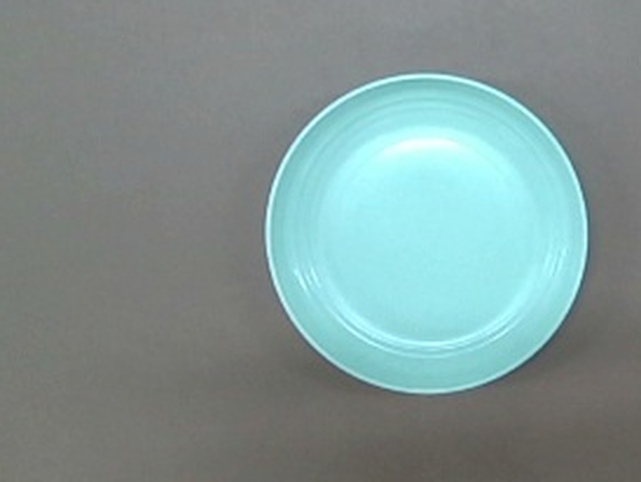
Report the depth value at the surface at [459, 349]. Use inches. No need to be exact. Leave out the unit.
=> 22
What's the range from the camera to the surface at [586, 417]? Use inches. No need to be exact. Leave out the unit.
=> 23
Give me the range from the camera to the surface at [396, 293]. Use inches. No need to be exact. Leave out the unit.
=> 23
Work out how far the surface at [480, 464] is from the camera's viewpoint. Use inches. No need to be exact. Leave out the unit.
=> 23
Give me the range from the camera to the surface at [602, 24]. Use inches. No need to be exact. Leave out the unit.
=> 22
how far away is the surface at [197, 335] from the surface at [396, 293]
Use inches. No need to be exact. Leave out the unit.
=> 5
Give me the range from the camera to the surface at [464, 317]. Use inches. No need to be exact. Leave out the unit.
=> 22
